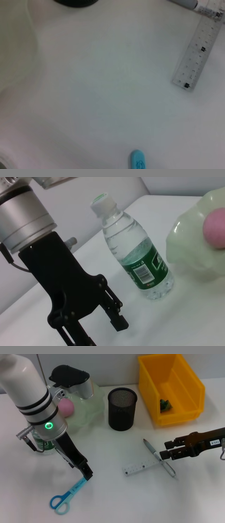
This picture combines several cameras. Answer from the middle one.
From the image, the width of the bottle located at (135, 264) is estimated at 5.9 cm.
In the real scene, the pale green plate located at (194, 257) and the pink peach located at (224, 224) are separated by 7.1 cm, point to point.
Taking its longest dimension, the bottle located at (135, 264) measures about 18.0 cm.
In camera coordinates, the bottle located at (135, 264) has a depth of 42.6 cm.
